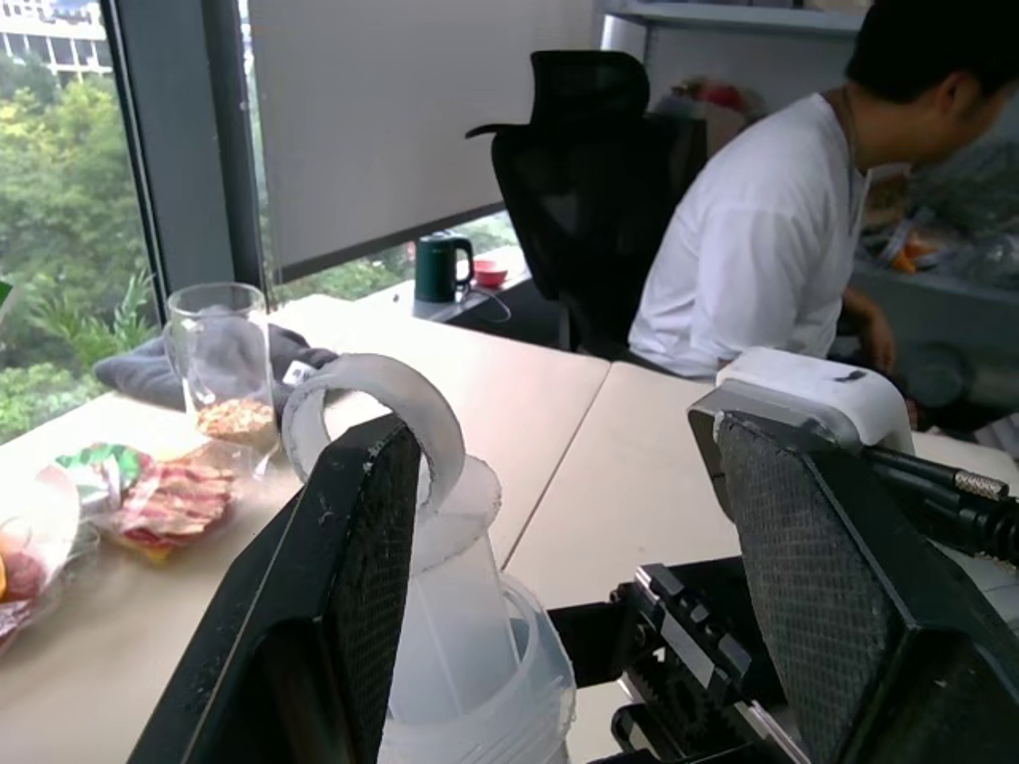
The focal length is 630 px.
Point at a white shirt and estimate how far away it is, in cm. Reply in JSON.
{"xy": [752, 269], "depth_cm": 83.5}
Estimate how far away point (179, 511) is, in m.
0.370
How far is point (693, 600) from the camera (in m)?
0.144
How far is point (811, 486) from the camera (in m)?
0.073
